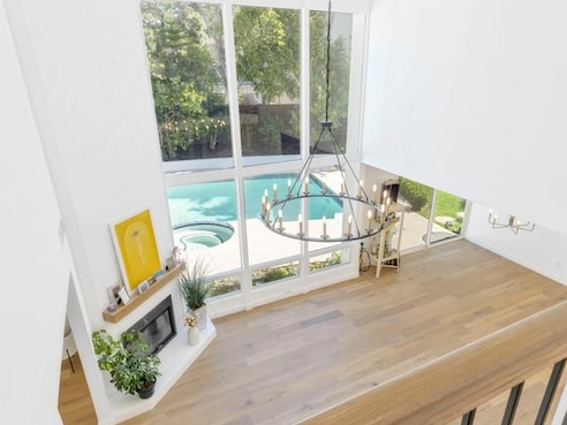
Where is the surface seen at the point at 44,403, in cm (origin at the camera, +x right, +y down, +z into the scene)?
(-120, 96, 195)

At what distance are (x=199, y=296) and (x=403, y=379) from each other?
5.06m

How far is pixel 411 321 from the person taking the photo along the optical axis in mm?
5811

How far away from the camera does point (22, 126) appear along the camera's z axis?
2.56m

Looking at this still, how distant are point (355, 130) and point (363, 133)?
0.14 metres

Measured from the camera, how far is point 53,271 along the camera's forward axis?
8.49ft

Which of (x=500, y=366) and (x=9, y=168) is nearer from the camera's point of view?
(x=500, y=366)

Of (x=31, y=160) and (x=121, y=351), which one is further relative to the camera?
(x=121, y=351)

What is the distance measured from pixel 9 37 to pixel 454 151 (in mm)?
4264

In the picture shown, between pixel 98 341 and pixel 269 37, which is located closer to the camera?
pixel 98 341

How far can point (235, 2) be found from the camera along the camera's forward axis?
15.8ft

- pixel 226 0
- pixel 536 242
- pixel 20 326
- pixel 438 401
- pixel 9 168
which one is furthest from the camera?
pixel 536 242

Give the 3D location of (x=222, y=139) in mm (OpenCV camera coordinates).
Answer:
(-829, -1000, 5374)

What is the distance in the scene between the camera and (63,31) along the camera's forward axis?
11.1 ft

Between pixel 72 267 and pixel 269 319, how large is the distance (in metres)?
3.21

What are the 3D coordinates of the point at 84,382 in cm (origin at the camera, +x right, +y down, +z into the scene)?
(-250, 215, 488)

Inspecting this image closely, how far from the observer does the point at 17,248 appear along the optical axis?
6.24ft

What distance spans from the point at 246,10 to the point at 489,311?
5.73 meters

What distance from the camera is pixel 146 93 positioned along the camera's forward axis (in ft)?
14.4

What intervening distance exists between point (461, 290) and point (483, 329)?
43.0 inches

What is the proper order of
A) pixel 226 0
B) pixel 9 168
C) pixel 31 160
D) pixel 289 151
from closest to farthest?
pixel 9 168, pixel 31 160, pixel 226 0, pixel 289 151

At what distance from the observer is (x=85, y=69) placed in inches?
142

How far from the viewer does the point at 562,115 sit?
329 cm
